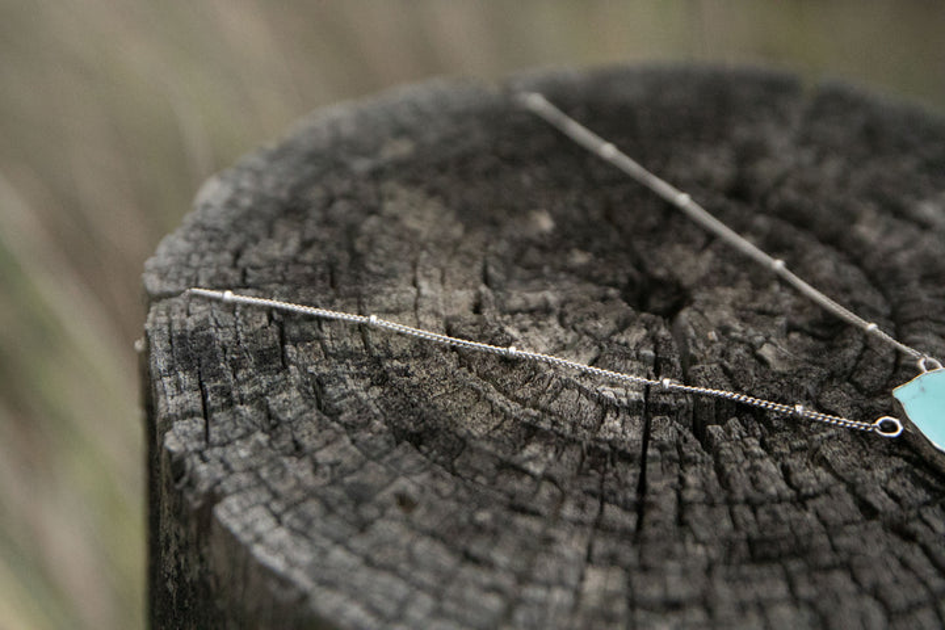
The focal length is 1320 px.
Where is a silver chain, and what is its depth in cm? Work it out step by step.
Pixel: (555, 361)
Edges: (193, 288), (902, 429)
Span in pixels = √((902 − 193)² + (429 − 288)²) = 723 px
Physical span ≈ 10.5 cm
Distance = focal length × physical span ÷ span in pixels = 1320 × 10.5 ÷ 723 = 19.2 cm
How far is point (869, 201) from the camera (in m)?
0.235
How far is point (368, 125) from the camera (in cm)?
25.1
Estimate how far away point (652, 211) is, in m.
0.233
